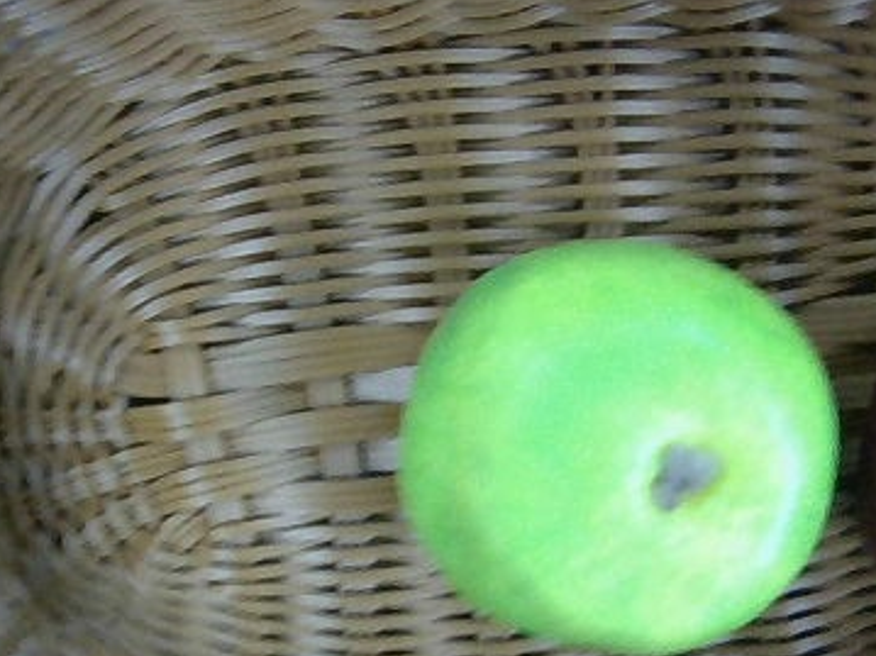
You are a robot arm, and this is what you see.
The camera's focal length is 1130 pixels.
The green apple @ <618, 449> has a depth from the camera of 18.7 cm.
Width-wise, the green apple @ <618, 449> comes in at 7.5 cm.
